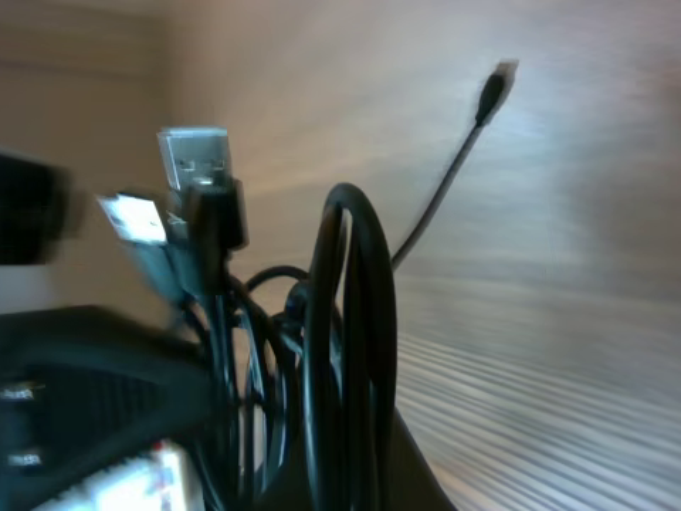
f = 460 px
[request] From where the camera sits, does the spot at pixel (450, 215) lie nearer than the spot at pixel (539, 301)? Return a boolean.
[reply] False
[request] Please give distance of the spot at pixel (17, 480) from the spot at pixel (539, 301).
[reply] Looks like 0.229 metres.
[request] Length of the straight line joining the spot at pixel (29, 332) and the spot at pixel (450, 215)?
[reply] Somewhere around 0.223 metres.
[request] Find the real distance, not the image one, between the spot at pixel (51, 195) and the spot at pixel (308, 53).
[reply] That's roughly 0.284 metres.
[request] the spot at pixel (29, 332) further from lens than the spot at pixel (51, 195)
Return a boolean.
[reply] False
